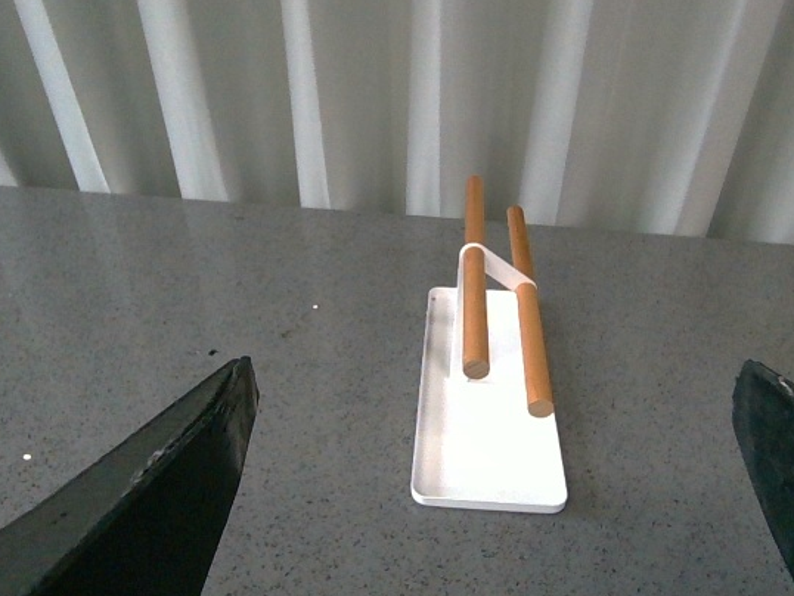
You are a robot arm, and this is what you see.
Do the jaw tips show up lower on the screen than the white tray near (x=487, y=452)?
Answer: No.
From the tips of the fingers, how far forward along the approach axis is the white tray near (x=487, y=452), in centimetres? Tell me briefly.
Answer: Approx. 22.1 cm.
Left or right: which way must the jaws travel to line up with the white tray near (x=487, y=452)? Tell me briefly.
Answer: Should be right.
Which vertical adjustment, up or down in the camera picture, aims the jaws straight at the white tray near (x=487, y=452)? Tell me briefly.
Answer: Down.
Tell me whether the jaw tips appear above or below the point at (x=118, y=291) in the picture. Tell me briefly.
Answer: In the picture, the jaw tips are below the point at (x=118, y=291).
